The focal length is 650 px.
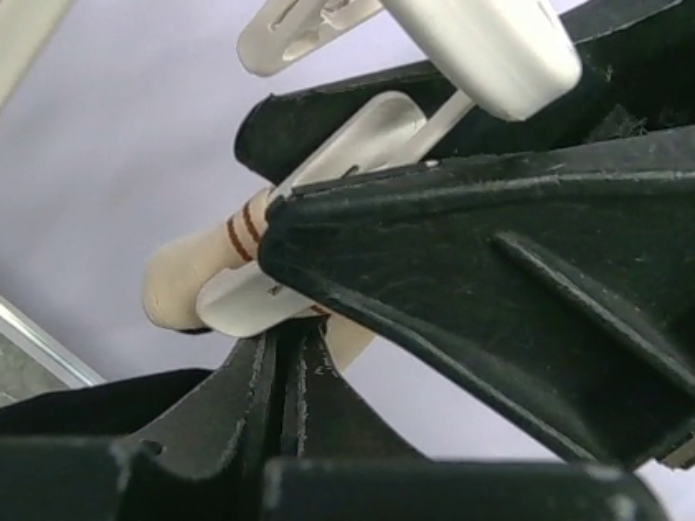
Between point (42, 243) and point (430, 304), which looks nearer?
point (430, 304)

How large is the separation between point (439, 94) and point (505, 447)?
0.531m

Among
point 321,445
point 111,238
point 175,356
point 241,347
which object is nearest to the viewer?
point 321,445

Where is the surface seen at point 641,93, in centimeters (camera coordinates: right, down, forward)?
(6.0, -3.4, 13.4)

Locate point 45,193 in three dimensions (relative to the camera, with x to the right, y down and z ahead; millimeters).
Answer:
(-245, -54, 510)

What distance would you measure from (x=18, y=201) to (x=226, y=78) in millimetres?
209

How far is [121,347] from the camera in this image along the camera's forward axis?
57.6 centimetres

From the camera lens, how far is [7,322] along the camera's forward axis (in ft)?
1.711

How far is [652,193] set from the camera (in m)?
0.092

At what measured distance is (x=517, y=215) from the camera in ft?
0.303

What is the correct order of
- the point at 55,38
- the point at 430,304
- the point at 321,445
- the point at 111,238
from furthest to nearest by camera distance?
the point at 111,238 → the point at 55,38 → the point at 430,304 → the point at 321,445

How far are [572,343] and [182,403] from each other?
6.4 centimetres

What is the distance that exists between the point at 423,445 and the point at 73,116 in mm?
416

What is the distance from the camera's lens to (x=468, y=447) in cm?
60.3

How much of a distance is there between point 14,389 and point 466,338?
19.06 inches

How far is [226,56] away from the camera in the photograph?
44.9 centimetres

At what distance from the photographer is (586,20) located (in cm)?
12.9

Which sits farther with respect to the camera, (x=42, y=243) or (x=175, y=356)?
(x=175, y=356)

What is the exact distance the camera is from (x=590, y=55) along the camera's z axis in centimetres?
12.4

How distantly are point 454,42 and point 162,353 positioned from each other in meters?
0.536

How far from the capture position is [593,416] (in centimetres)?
11.8

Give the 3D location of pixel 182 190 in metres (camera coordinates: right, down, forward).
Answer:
(-0.129, -0.055, 0.499)

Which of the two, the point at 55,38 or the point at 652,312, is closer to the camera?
the point at 652,312
